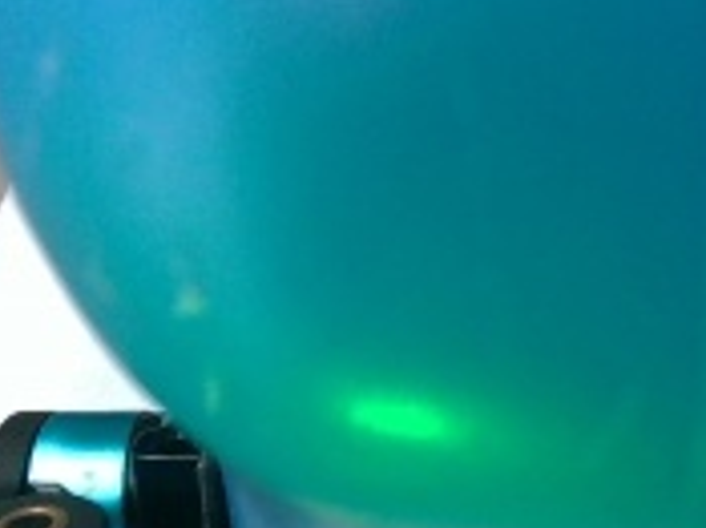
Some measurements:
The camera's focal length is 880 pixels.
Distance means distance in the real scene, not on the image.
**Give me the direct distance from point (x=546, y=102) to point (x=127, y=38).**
2.2 cm

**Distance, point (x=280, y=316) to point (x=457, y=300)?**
1.0 cm

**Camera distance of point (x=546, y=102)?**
4.3 cm

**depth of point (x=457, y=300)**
4.8 cm

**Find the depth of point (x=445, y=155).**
4.5 cm

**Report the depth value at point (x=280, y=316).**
5.0 cm

